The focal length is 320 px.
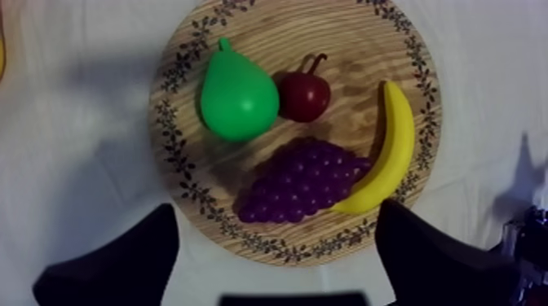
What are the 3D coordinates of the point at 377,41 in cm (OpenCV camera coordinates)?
(11.7, -12.8, 32.5)

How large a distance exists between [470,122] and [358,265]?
9.71 inches

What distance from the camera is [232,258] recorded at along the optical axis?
0.341m

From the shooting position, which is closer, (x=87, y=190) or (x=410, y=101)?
(x=87, y=190)

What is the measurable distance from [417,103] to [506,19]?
25.0 cm

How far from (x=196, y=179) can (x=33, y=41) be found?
0.252 meters

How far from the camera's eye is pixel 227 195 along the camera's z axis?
12.81 inches

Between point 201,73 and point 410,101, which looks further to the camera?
point 410,101

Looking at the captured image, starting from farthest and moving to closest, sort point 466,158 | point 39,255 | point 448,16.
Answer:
point 466,158
point 448,16
point 39,255

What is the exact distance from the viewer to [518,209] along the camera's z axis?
42.1cm

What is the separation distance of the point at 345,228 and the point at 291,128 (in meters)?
0.132

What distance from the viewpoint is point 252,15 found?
0.296 m

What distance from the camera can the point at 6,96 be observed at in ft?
0.867

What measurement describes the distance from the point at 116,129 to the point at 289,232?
21.7cm

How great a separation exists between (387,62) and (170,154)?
25.7 cm

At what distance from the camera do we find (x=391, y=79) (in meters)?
0.337

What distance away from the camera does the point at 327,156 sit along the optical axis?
0.299 m

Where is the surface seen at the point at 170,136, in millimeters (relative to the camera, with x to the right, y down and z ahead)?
(-103, -19, 302)

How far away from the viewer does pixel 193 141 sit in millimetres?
310

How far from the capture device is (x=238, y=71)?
0.263 meters

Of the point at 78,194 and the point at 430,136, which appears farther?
the point at 430,136

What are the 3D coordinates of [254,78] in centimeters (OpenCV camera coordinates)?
(-1.6, -6.5, 26.2)

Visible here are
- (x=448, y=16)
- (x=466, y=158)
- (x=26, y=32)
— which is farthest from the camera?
(x=466, y=158)
